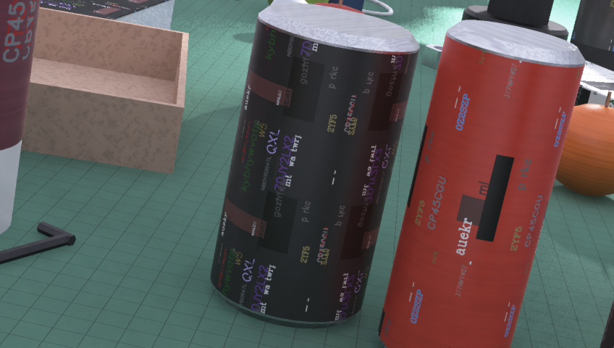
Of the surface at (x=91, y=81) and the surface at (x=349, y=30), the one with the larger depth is the surface at (x=91, y=81).
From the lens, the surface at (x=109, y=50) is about 32.8 in away.
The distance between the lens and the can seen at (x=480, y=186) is 17.6 in.
